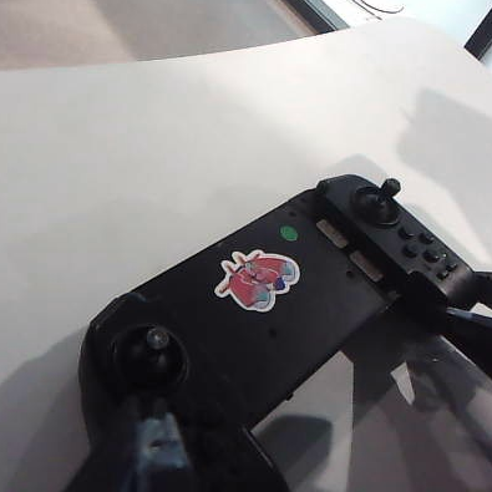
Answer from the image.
**Project the fingertip-to-red cartoon sticker at [257, 277] vector onto the approach axis: how long is it?
(A) 0.174 meters
(B) 0.090 meters**
A

**Need the left-right offset of the red cartoon sticker at [257, 277] wrt the fingertips.
(A) 0.039 meters to the left
(B) 0.039 meters to the right**
B

